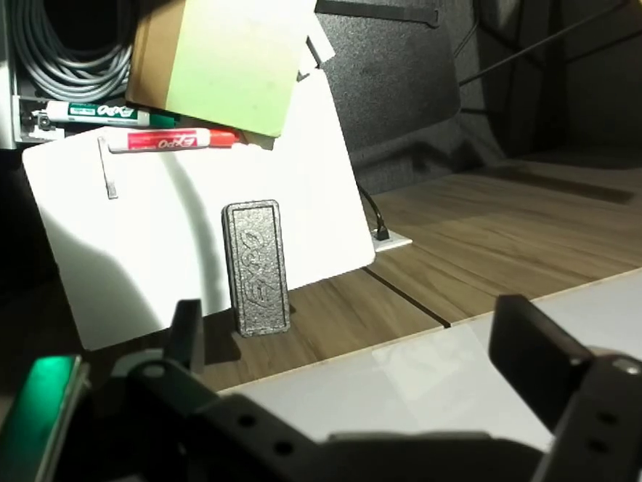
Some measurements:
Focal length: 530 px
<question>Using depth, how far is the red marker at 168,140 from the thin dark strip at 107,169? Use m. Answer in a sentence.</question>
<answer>A straight line from the red marker at 168,140 to the thin dark strip at 107,169 would be 0.064 m long.</answer>
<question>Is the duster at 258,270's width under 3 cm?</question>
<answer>No</answer>
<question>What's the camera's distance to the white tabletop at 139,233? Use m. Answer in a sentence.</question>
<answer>The camera sees the white tabletop at 139,233 at a depth of 0.512 m.</answer>
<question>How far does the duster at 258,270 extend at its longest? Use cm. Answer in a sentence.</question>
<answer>At full length, the duster at 258,270 measures close to 12.7 cm.</answer>
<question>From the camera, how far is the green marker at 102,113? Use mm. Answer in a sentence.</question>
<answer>Measured from the camera, the green marker at 102,113 is 497 mm away.</answer>
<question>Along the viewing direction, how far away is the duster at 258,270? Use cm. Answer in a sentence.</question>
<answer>Looking through the camera, the duster at 258,270 is about 50.8 cm away.</answer>
